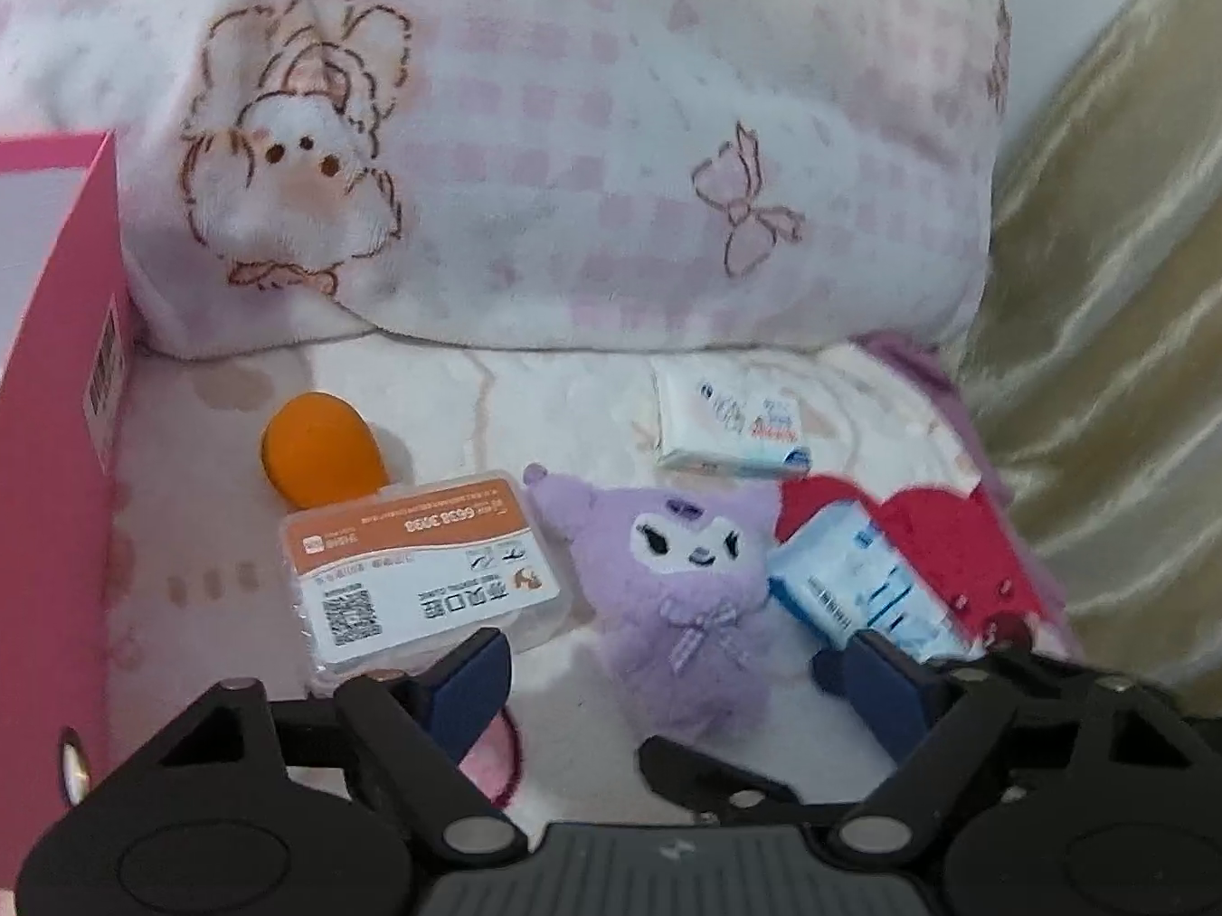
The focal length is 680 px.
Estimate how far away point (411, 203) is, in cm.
24.0
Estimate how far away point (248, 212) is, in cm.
20.2
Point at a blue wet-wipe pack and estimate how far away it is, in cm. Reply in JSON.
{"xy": [873, 593], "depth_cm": 28.9}
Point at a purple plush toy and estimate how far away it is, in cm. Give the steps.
Location: (679, 583)
Opposite edges: (640, 729), (652, 487)
Apparent size = sqrt((652 - 640)^2 + (729 - 487)^2) = 242 px
Physical size ≈ 9.1 cm
Depth = focal length * physical size / apparent size = 680 * 9.1 / 242 = 25.6 cm
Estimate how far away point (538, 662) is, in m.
0.23
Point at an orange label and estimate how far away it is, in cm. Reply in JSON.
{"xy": [417, 576], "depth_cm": 19.6}
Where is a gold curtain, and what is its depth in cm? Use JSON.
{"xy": [1208, 331], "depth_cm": 53.1}
